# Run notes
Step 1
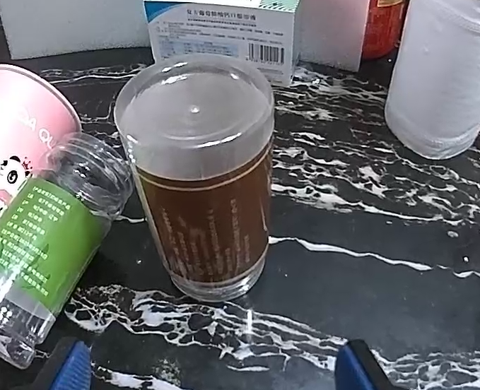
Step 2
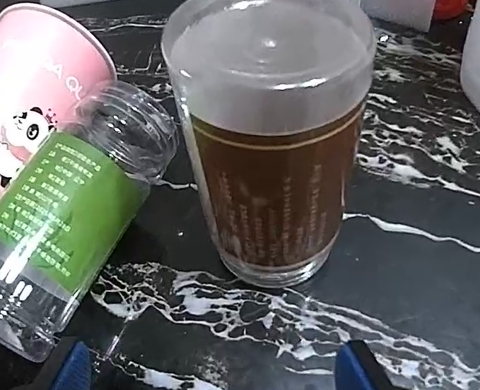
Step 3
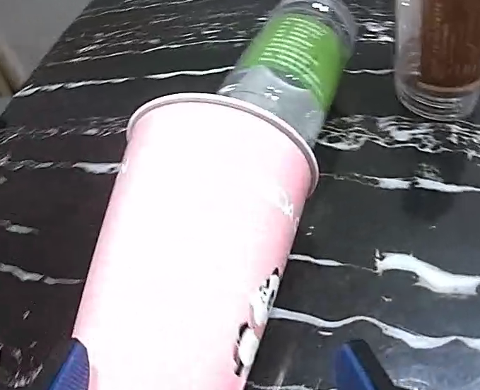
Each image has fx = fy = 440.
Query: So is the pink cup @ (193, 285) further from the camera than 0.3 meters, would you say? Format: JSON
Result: {"estimate": false}
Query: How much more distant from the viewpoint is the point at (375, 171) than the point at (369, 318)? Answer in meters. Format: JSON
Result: {"estimate_m": 0.05}
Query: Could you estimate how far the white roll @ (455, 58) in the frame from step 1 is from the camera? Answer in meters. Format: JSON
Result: {"estimate_m": 0.24}
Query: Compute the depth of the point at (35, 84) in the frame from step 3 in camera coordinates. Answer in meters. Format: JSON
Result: {"estimate_m": 0.39}
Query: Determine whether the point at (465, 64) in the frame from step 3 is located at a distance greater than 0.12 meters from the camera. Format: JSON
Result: {"estimate": true}
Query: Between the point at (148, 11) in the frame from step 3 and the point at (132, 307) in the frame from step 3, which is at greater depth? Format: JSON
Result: {"estimate": "point at (148, 11) in the frame from step 3"}
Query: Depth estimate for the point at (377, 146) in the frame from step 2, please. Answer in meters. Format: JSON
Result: {"estimate_m": 0.24}
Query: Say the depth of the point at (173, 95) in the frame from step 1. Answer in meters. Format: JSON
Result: {"estimate_m": 0.16}
